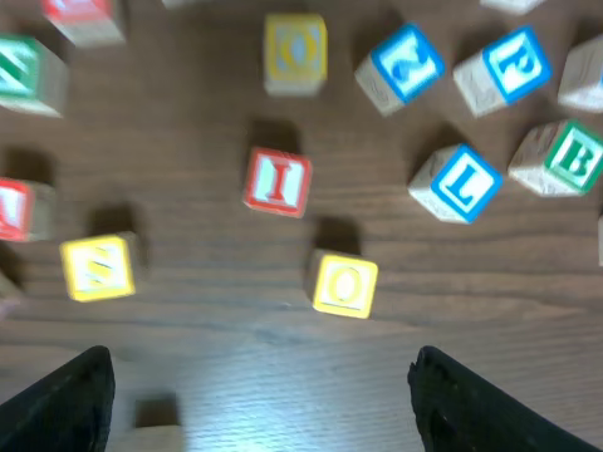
Where does the blue-framed cube at 402,67 sit laterally compared with the fingertips in m?

0.074m right

Where does the cow-pictured cube at 562,156 sit laterally compared with the fingertips in m?

0.162m right

Where does the yellow block at 96,256 sit laterally compared with the fingertips in m?

0.082m left

Using the camera on the wrist, should the hand be nudged up or down to point right at the cow-pictured cube at 562,156?

up

In the direction the gripper is pointing, how far off is the blue-framed cube at 402,67 in m?

about 0.153m

Looking at this photo, what's the depth of the cow-pictured cube at 562,156 in m?

about 0.216m

What is the forward (approach-axis) distance from the jaw tips to the yellow block at 96,256 in m?

about 0.107m

